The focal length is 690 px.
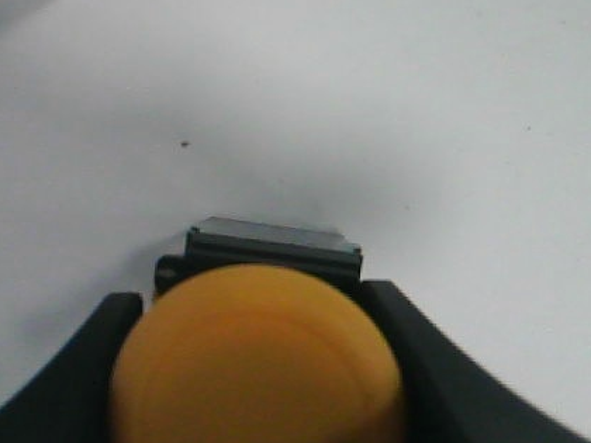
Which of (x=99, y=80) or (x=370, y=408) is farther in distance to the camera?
(x=99, y=80)

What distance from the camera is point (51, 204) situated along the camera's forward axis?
0.165 m

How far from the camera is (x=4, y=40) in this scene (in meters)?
0.159

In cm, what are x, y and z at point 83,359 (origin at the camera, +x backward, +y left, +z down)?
(-9.3, 2.8, 1.8)

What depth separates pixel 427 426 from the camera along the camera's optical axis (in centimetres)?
8.7

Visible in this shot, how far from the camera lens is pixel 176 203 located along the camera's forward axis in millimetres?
166

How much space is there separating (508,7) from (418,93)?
0.094 feet

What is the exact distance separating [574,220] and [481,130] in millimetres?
30

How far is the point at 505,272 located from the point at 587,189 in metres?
0.027

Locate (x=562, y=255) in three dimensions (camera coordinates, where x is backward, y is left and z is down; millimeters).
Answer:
(-169, -63, 8)

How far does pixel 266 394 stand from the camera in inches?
3.46

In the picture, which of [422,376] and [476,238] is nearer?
[422,376]

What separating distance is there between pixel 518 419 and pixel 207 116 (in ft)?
0.346

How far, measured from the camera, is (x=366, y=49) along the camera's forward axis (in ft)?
0.530

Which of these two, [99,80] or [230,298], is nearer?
[230,298]

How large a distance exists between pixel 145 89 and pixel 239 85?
0.074 feet

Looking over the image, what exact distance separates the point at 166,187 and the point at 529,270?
89mm

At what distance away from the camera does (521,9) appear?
16.1 cm

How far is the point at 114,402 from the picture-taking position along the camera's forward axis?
91mm

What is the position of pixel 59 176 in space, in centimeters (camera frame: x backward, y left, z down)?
(-16.4, 5.7, -1.1)

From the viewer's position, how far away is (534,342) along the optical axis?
0.172 metres
